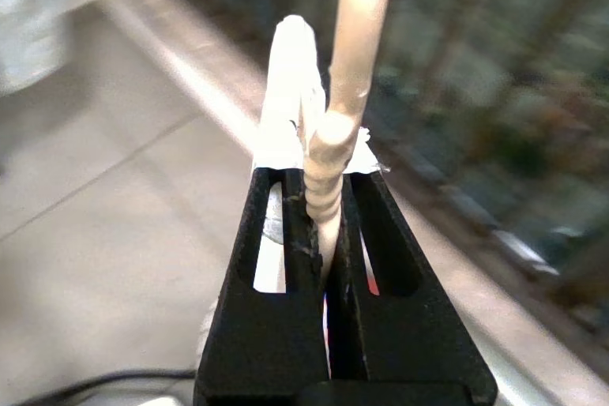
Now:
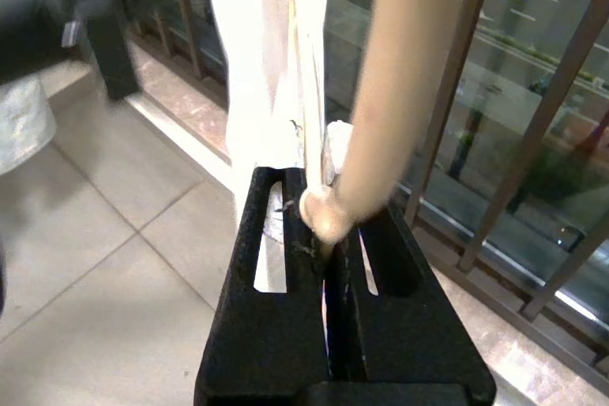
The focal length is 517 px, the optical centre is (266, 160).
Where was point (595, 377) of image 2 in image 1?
[530, 304]
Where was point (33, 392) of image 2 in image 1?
[33, 284]
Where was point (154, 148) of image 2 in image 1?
[158, 77]
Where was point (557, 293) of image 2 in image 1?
[507, 233]
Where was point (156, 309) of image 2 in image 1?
[152, 222]
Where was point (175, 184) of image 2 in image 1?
[175, 113]
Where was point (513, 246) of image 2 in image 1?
[477, 191]
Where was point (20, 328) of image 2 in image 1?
[24, 227]
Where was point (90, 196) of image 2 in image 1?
[94, 114]
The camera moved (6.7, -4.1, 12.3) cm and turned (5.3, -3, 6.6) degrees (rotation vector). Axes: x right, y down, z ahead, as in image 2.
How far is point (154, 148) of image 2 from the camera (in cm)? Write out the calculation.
Match in image 1: (158, 77)
Lens distortion: small
With the camera's turn undone = (158, 77) rotated by (-5.3, 3, -6.6) degrees = (181, 137)
Disparity in x = 181 - 154 = 27 px
Pixels from centre = 181 - 266 = -85 px
Depth = (focal length · move right - pixels from centre · move ahead) / disparity = (517 · 6.7 - (-85) · 12.3) / 27 = (3463.9 - (-1045.5)) / 27 = 4509.4 / 27 = 167.0 cm
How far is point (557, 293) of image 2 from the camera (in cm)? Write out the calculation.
Match in image 1: (507, 233)
Lens distortion: small
With the camera's turn undone = (507, 233) rotated by (-5.3, 3, -6.6) degrees = (555, 254)
Disparity in y = 254 - 293 = -39 px
Pixels from centre = 254 - 160 = 94 px
Depth = (focal length · move down - pixels from centre · move ahead) / disparity = (517 · (-4.1) - 94 · 12.3) / (-39) = (-2119.7 - 1156.2) / (-39) = -3275.9 / (-39) = 84.0 cm
